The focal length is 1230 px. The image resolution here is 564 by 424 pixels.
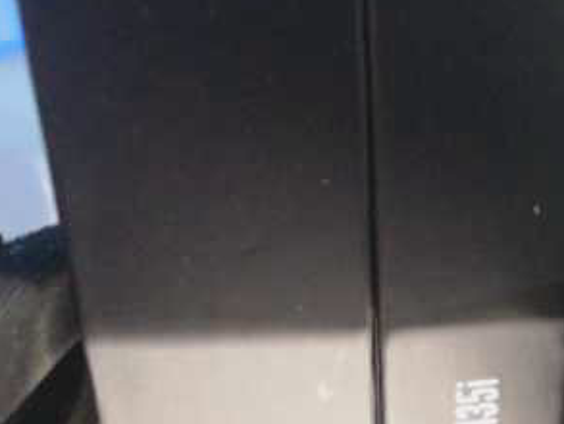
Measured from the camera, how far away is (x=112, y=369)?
131 mm

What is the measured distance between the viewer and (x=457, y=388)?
13.3cm

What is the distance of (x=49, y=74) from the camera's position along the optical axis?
0.110 metres

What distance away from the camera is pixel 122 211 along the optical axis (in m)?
0.119

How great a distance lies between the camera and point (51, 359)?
13.5 centimetres

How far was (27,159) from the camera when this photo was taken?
0.444 m

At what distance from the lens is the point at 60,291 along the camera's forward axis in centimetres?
13.6

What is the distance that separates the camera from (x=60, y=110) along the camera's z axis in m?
0.112
